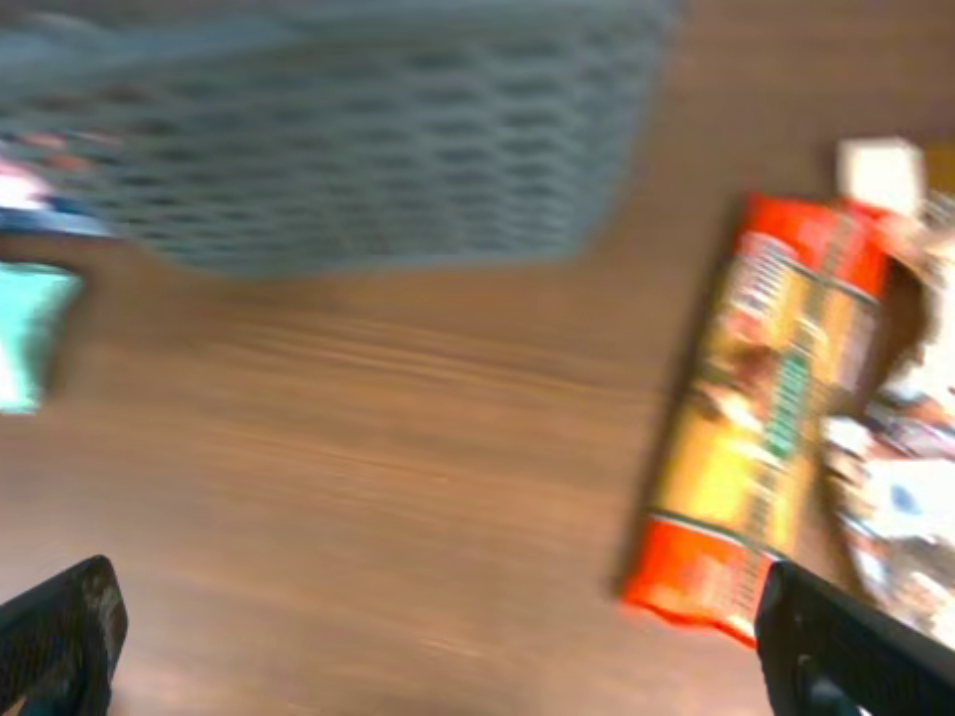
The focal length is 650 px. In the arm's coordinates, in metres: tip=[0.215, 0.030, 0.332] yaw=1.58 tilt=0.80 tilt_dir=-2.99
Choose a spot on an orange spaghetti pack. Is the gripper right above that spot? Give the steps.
Orange spaghetti pack: pixel (794, 309)
Spot straight below the gripper: (523, 600)
Error right in the image ≈ 0.180 m
Error up in the image ≈ 0.174 m
Image right, in the arm's axes = (cos(yaw), sin(yaw)) = (cos(1.58), sin(1.58)) = (-0.009, 1.000)
Image up, in the arm's axes = (-sin(yaw), cos(yaw)) = (-1.000, -0.009)
Move = error right × image right + error up × image up = 0.180 × (-0.009, 1.000) + 0.174 × (-1.000, -0.009) = (-0.176, 0.178) m
New position = tip + move = (0.215, 0.030) + (-0.176, 0.178) = (0.039, 0.208) m
Length of the move = √((-0.176)² + 0.178²) = 0.250 m
Lined up (within 0.02 m)? 0.250 ≥ 0.02, so no
